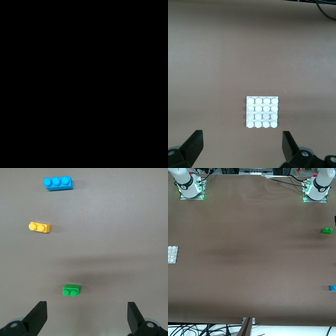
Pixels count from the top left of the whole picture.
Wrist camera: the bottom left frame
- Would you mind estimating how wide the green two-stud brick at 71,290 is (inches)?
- 2.7 in.
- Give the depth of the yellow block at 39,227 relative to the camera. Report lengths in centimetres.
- 50.2 cm.
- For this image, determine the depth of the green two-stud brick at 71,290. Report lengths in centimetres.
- 55.3 cm.
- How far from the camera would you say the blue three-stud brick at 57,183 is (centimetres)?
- 47.0 cm.
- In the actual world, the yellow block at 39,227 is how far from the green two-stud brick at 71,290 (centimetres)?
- 27.1 cm.
